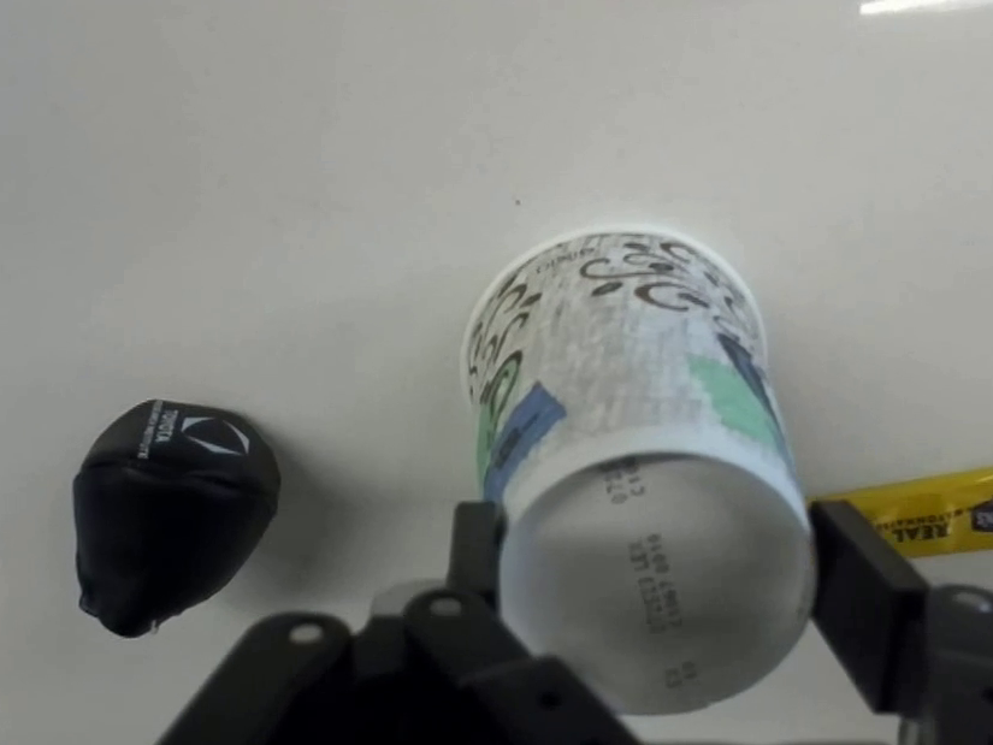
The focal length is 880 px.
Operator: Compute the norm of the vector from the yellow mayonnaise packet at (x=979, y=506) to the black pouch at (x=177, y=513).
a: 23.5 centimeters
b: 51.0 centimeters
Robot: a
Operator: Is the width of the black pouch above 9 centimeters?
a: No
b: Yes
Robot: a
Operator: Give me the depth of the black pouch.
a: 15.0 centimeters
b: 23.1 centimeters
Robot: b
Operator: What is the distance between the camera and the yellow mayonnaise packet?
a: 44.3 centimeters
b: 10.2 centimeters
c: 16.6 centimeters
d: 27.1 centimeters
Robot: d
